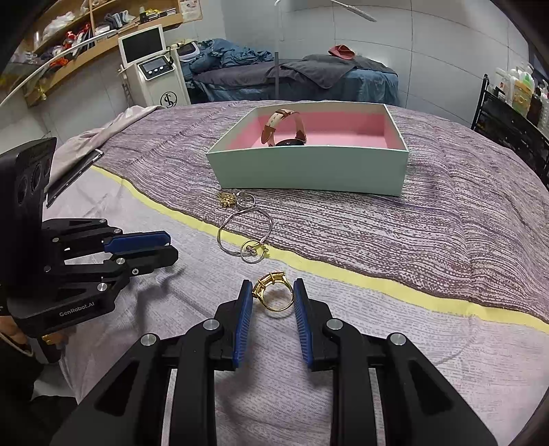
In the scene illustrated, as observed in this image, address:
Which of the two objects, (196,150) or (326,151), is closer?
(326,151)

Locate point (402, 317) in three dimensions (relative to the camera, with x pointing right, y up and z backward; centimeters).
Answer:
(7.9, -5.4, -10.5)

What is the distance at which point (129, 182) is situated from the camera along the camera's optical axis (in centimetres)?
27.9

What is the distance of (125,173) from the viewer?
0.998 ft

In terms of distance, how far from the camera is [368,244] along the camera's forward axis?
0.147 metres

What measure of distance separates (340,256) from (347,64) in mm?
893

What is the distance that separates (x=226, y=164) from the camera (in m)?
0.208

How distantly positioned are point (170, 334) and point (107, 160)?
50.3cm

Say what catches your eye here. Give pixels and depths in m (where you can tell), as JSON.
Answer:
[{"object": "yellow faceted stone", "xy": [273, 291], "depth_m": 0.138}, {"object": "silver ring", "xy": [246, 199]}]

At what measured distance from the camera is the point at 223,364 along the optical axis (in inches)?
2.53

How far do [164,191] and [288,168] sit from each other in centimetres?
17.9

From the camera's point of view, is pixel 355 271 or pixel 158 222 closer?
pixel 355 271

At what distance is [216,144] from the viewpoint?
0.714 ft

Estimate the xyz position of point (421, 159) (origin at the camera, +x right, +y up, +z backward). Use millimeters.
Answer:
(182, 89, -202)

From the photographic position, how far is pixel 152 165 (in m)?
0.313

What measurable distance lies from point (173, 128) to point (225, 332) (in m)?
0.508

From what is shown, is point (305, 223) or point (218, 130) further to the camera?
point (218, 130)

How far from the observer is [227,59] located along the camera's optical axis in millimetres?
1351
